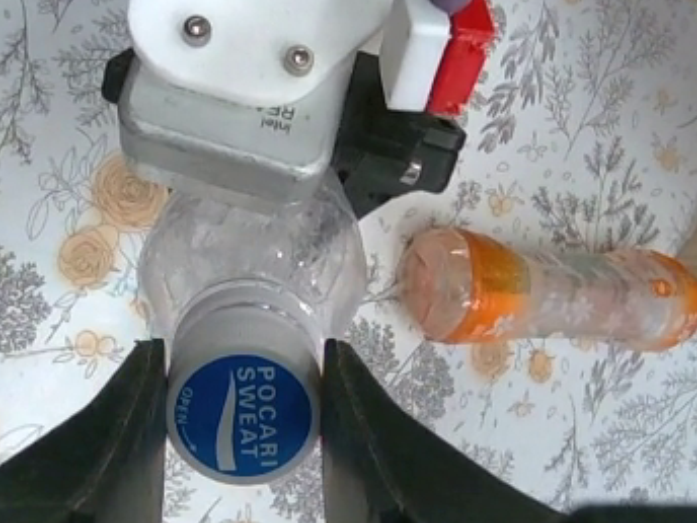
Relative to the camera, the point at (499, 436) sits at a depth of 502 mm.
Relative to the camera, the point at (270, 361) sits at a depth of 140 mm.
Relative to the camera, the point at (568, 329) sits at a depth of 445 mm.
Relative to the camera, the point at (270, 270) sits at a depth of 165 mm.
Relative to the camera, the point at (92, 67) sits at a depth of 384 mm.
